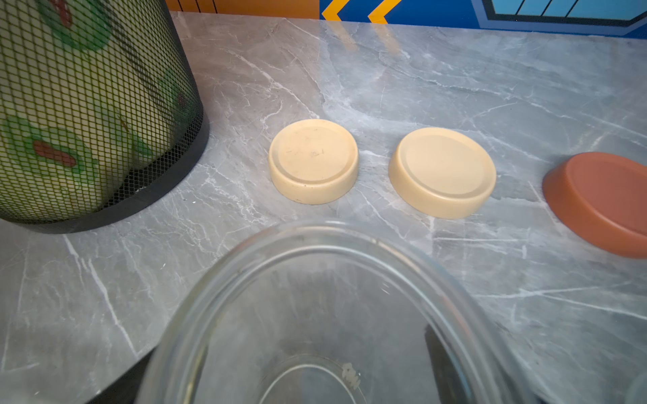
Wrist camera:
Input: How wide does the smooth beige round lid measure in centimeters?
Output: Approx. 7.8 cm
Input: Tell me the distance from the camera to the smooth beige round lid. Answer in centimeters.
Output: Approx. 20.0 cm
